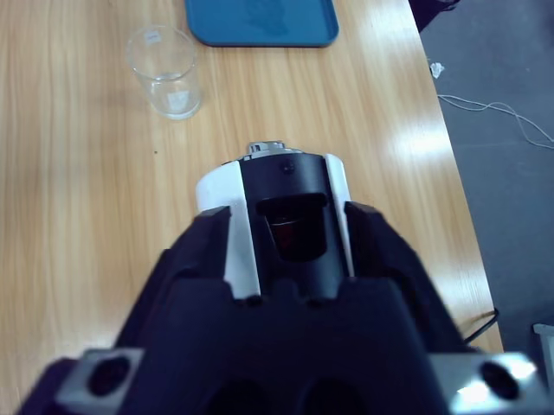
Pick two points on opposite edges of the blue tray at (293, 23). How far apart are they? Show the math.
Real size ≈ 23.4 cm
Edge pixels: (189, 23), (338, 23)
Size in the image = 338 - 189 = 149 px
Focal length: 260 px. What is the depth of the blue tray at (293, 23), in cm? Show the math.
Depth = focal length × real size / size in the image = 260 × 23.4 / 149 = 40.8 cm
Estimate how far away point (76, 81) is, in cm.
33.1
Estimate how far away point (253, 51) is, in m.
0.390
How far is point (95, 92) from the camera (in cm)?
33.4
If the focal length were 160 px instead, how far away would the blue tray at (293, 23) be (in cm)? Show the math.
Depth = focal length × real size / size in the image = 160 × 23.4 / 149 = 25.1 cm
